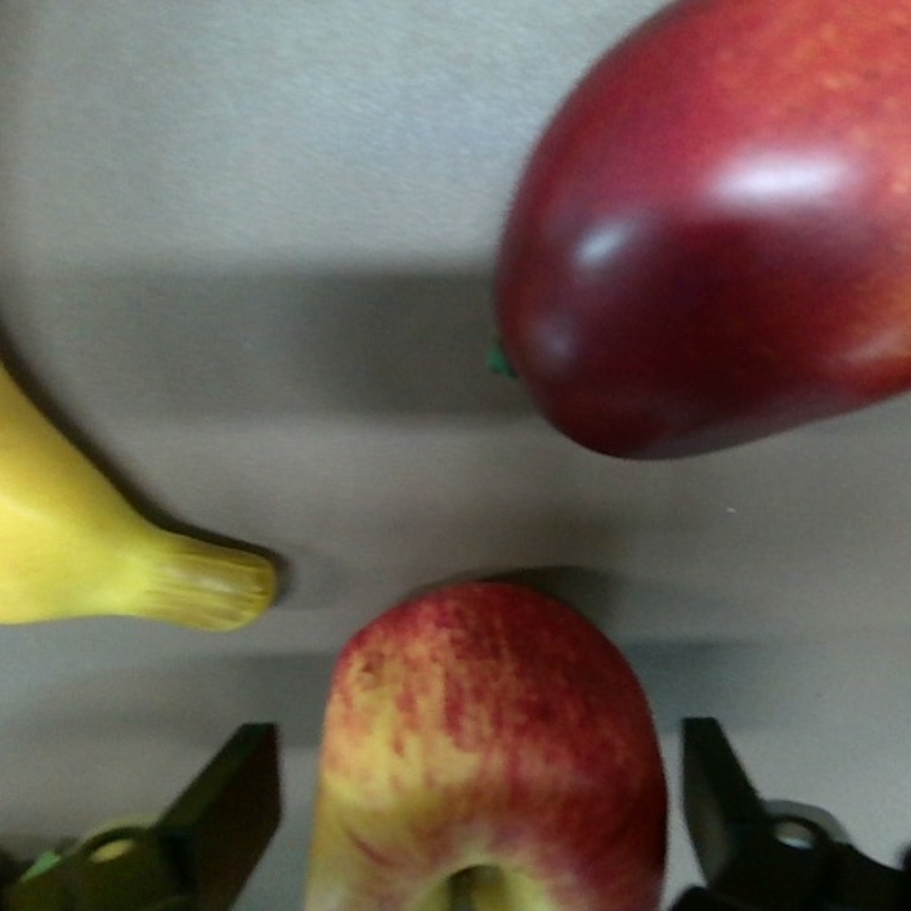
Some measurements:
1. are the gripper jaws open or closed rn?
open
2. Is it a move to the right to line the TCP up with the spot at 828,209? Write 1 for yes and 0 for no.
1
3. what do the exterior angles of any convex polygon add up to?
They always add up to 360 degrees, taking one at each vertex.
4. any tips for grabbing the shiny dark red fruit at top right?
Its surface is smooth and rounded, so close slowly around its middle with even pressure so it doesn't slip or roll.
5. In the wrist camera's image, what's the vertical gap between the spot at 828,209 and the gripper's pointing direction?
9.8cm up
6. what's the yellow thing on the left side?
It looks like the end of a banana, possibly a fake one.
